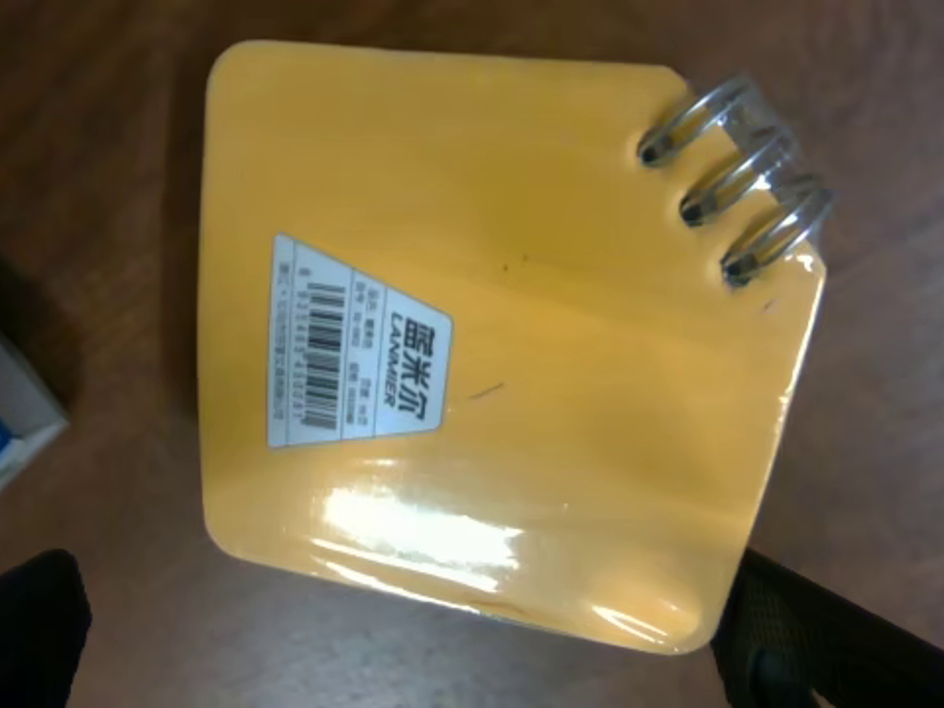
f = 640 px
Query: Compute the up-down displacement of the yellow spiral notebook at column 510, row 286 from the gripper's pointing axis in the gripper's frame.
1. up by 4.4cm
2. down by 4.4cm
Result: 1. up by 4.4cm
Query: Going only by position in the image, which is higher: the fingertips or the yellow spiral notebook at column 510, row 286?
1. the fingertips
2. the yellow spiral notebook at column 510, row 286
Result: 2. the yellow spiral notebook at column 510, row 286
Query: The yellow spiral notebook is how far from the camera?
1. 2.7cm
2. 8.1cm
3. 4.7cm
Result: 2. 8.1cm
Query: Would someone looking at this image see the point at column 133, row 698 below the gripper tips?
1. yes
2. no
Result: 1. yes
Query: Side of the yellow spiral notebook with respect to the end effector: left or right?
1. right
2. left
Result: 1. right
